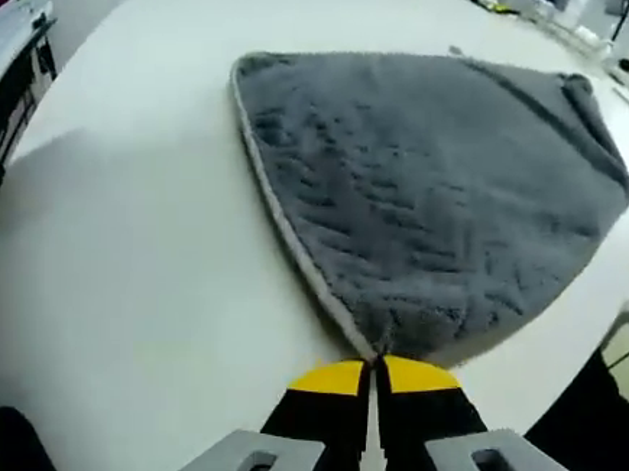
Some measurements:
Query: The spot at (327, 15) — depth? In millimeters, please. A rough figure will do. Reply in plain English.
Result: The spot at (327, 15) has a depth from the camera of 349 mm.
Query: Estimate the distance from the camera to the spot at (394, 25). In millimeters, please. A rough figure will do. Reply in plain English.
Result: The scene depth at the spot at (394, 25) is 352 mm.
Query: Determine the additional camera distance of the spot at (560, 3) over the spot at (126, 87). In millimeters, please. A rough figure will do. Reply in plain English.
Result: In this image, the spot at (560, 3) is behind the spot at (126, 87) by roughly 2162 mm.
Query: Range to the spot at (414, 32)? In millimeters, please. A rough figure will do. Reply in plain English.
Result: The image puts the spot at (414, 32) at a depth of 346 mm.
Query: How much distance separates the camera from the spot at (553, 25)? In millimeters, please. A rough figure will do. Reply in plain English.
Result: The distance from the camera to the spot at (553, 25) is 727 mm.
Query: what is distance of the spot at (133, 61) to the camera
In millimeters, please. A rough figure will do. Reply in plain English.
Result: The spot at (133, 61) lies at roughly 238 mm from the camera.
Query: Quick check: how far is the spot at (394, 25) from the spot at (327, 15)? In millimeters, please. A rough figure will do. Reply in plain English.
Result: As the crow flies, the spot at (394, 25) to the spot at (327, 15) is 97 mm.
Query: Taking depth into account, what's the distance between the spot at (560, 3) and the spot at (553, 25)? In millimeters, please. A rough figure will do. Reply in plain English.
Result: In the real scene, the spot at (560, 3) and the spot at (553, 25) are separated by 3939 mm, point to point.
